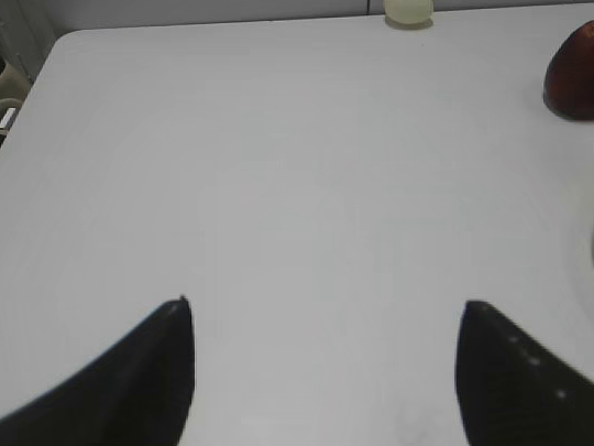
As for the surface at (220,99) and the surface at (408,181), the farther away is the surface at (220,99).
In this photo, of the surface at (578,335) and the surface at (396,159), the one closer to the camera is the surface at (578,335).
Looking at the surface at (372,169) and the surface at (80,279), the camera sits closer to the surface at (80,279).
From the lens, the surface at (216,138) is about 52.4 cm away.
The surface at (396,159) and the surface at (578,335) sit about 20.9 cm from each other.
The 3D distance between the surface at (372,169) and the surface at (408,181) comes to 3.5 cm.
